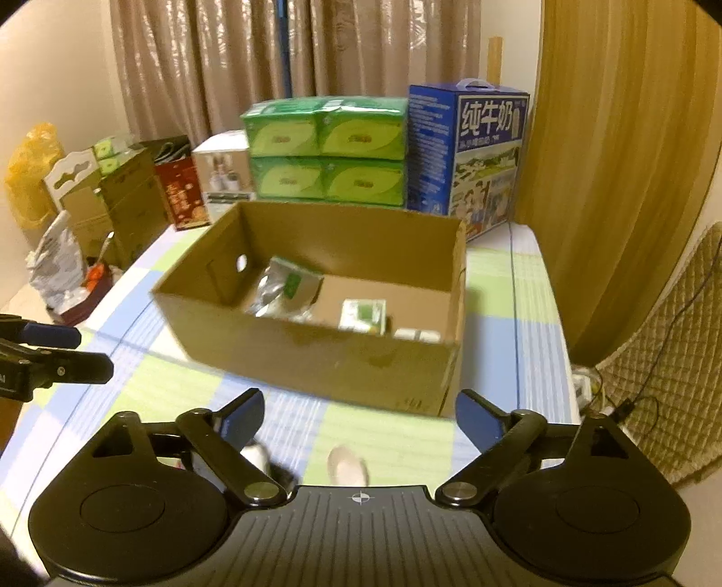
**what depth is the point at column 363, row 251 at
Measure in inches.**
Approximately 19.6in.

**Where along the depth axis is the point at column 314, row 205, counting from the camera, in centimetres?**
Approximately 46.2cm.

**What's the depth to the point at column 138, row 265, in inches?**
Approximately 24.0in.

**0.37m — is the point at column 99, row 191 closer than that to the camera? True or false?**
False.

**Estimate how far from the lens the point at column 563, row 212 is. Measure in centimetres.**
Approximately 63.5cm.

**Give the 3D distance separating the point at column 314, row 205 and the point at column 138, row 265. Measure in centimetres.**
Approximately 43.7cm.

